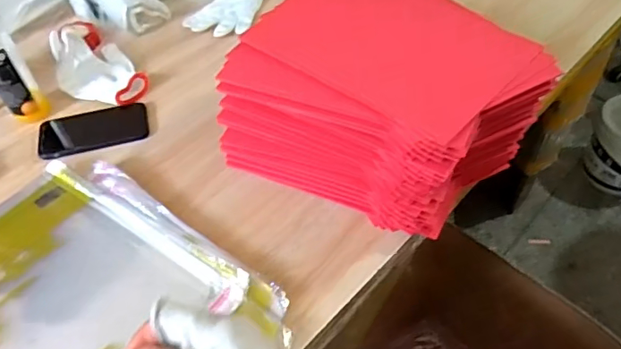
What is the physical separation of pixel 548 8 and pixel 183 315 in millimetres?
918

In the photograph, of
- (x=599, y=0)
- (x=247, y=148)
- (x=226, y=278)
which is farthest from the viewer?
(x=599, y=0)

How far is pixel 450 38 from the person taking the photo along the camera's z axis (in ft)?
2.159

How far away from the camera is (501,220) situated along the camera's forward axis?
162.9 cm

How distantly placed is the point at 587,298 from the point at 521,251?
0.232m

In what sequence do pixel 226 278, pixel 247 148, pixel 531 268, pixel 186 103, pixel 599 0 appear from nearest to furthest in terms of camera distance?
1. pixel 226 278
2. pixel 247 148
3. pixel 186 103
4. pixel 599 0
5. pixel 531 268

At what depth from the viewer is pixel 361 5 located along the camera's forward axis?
704 mm

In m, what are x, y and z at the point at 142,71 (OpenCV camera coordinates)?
(-0.258, -0.158, 0.818)

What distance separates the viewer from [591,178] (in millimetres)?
1613

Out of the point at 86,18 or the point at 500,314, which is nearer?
the point at 86,18

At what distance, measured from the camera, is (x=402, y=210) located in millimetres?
581

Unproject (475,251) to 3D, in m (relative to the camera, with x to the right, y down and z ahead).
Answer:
(0.335, 0.157, 1.012)

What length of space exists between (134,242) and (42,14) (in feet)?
1.752

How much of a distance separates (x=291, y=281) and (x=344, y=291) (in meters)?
0.060

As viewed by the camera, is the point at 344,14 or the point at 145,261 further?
the point at 344,14

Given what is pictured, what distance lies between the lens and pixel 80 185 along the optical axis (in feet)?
2.172

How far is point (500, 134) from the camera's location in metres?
0.591

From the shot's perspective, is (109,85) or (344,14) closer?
(344,14)

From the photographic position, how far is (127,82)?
79.2 centimetres

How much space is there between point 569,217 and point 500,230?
0.697 feet

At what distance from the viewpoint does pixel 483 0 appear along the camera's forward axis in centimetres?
104.9

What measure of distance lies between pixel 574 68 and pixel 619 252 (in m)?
0.908

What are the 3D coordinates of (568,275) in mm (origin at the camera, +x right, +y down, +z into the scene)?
(769, 300, 1470)
